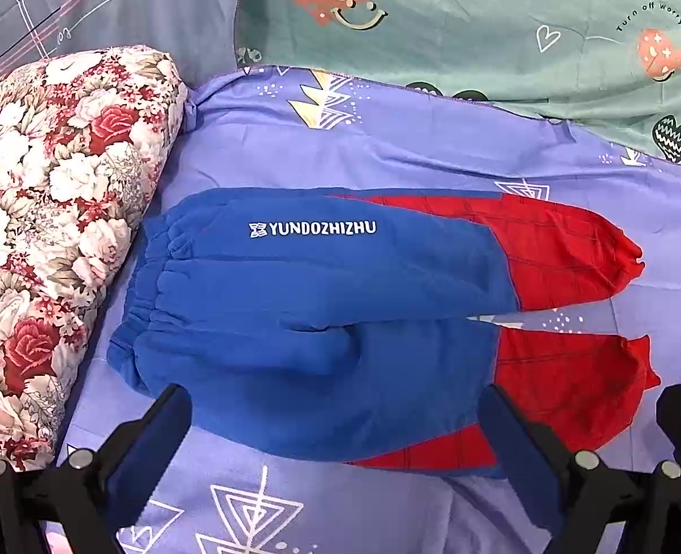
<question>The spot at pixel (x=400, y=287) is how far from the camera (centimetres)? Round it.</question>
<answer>Close to 28 cm.</answer>
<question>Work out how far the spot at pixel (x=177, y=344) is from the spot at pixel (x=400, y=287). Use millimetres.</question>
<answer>They're about 185 mm apart.</answer>
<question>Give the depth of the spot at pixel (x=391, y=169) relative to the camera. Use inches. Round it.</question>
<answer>Around 15 in.</answer>
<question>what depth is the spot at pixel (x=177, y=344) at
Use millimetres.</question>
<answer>The spot at pixel (x=177, y=344) sits about 249 mm away.</answer>
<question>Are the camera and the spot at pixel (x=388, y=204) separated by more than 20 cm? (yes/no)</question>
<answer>Yes</answer>
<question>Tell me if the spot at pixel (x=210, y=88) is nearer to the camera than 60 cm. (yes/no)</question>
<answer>Yes</answer>
